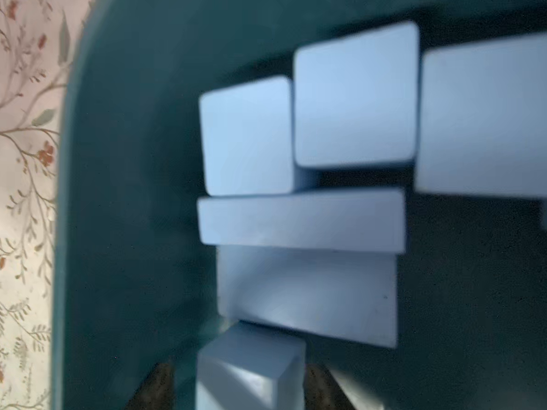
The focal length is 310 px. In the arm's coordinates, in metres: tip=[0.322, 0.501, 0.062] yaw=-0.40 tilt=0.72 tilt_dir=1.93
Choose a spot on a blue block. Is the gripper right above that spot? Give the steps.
Blue block: pixel (354, 72)
Where the gripper would land: (241, 382)
Error right in the image ≈ 0.034 m
Error up in the image ≈ 0.081 m
Image right, in the arm's axes = (cos(yaw), sin(yaw)) = (cos(-0.40), sin(-0.40)) = (0.921, -0.389)
Image up, in the arm's axes = (-sin(yaw), cos(yaw)) = (0.389, 0.921)
Move = error right × image right + error up × image up = 0.034 × (0.921, -0.389) + 0.081 × (0.389, 0.921) = (0.063, 0.061) m
New position = tip + move = (0.322, 0.501) + (0.063, 0.061) = (0.385, 0.562) m
Length of the move = √(0.063² + 0.061²) = 0.088 m
Lined up (within 0.02 m)? 0.088 ≥ 0.02, so no
